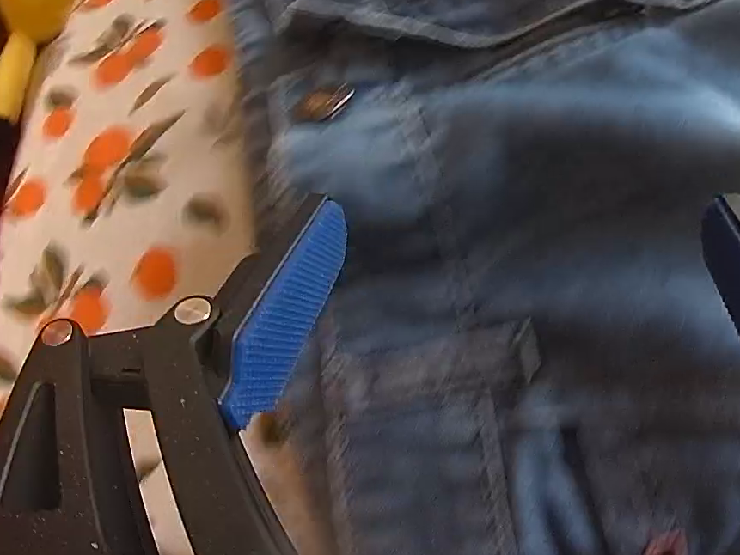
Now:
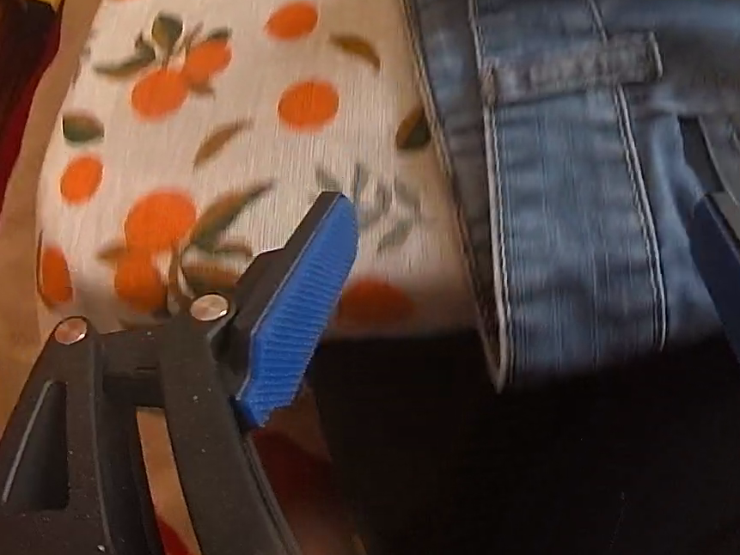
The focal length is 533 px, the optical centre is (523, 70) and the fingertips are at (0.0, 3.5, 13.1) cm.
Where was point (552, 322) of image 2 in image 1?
out of view
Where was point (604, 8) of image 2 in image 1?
[471, 282]
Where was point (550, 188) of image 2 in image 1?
[400, 510]
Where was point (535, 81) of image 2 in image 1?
[383, 391]
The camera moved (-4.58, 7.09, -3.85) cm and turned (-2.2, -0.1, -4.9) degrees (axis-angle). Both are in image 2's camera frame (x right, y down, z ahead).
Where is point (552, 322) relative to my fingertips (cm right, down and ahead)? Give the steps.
Match in image 1: out of view, so can't triangulate
Depth by eye ≈ 12.1 cm
Right of the camera ≈ 0.7 cm
Down from the camera ≈ 6.2 cm
Offset = (right, down, depth) - fingertips = (0.7, 6.2, 12.1) - (0.0, 3.5, 13.1) = (0.7, 2.7, -1.0) cm
Is that point where the fingertips would close? no
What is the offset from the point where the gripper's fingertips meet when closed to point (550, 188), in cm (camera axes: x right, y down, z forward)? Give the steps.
Match in image 1: (400, 510)
Lens distortion: too large to triangulate
Depth by eye ≈ 13.8 cm
Right of the camera = (x - centre x) · depth / focal length = (550 - 523) · 13.8 / 533 = 0.7 cm
Down from the camera = (y - centre y) · depth / focal length = (188 - 70) · 13.8 / 533 = 3.1 cm
Offset = (right, down, depth) - fingertips = (0.7, 3.1, 13.8) - (0.0, 3.5, 13.1) = (0.7, -0.4, 0.7) cm
Is that point where the fingertips would close? maybe
